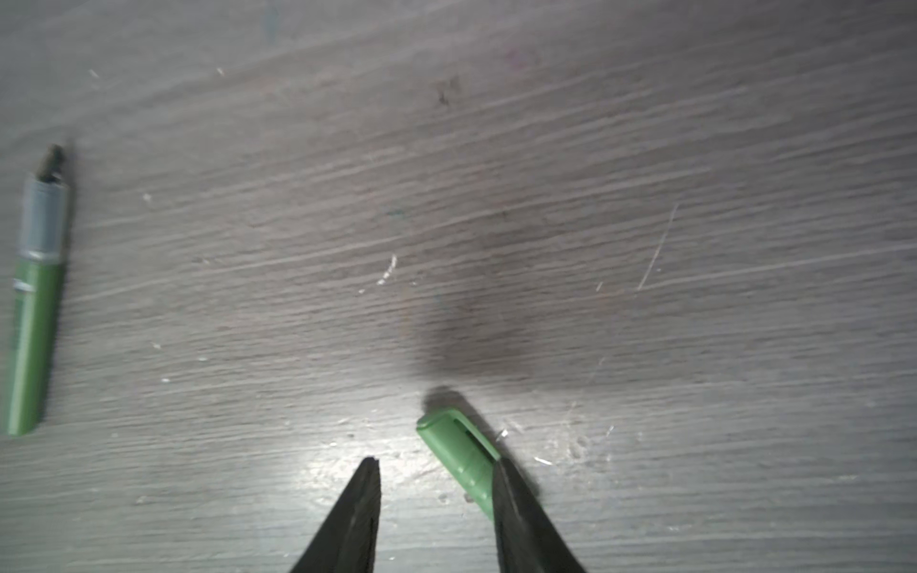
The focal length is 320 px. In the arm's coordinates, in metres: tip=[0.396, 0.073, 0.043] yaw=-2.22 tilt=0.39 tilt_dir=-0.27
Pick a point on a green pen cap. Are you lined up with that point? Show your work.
Green pen cap: at (460, 446)
Going straight down, the gripper lands at: (452, 434)
Offset right in the picture ≈ 0.002 m
Offset up in the picture ≈ -0.005 m
Picture right, in the arm's axes = (cos(yaw), sin(yaw)) = (cos(-2.22), sin(-2.22)) = (-0.605, -0.797)
Picture up, in the arm's axes = (-sin(yaw), cos(yaw)) = (0.797, -0.605)
Move = offset right × picture right + offset up × picture up = 0.002 × (-0.605, -0.797) + (-0.005) × (0.797, -0.605) = (-0.005, 0.001) m
Goal = tip + move = (0.396, 0.073) + (-0.005, 0.001) = (0.391, 0.074) m
Length of the move = √((-0.005)² + 0.001²) = 0.005 m
Lined up (within 0.02 m)? 0.005 < 0.02, so yes
